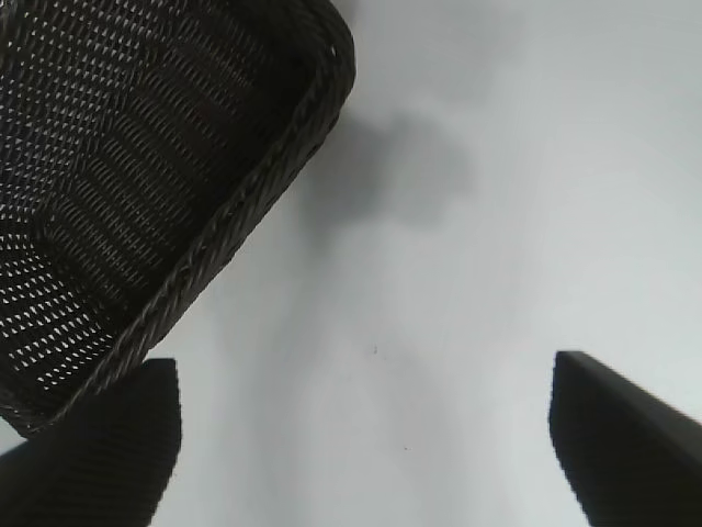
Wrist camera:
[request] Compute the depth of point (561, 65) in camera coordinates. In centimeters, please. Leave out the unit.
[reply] 32.0
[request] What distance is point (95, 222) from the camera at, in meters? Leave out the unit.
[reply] 0.406
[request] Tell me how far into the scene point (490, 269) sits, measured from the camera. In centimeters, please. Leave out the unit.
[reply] 32.9
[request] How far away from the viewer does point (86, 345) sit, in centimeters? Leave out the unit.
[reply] 39.6
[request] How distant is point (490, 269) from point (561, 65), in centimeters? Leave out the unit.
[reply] 12.1
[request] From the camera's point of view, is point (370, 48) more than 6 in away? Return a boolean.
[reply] true
